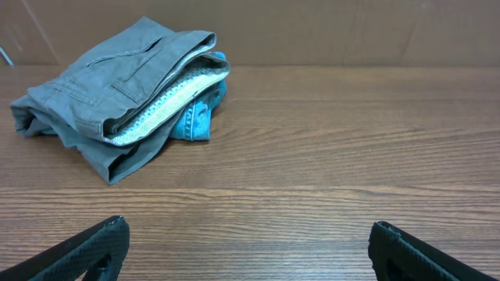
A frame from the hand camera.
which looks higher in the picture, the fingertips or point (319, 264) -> The fingertips are higher in the picture.
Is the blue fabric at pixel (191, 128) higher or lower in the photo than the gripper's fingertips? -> The blue fabric at pixel (191, 128) is higher in the photo.
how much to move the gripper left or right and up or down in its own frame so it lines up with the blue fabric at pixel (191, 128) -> The gripper should go 85 mm left and 71 mm down.
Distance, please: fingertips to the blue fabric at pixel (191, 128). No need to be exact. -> Estimated at 286 mm.
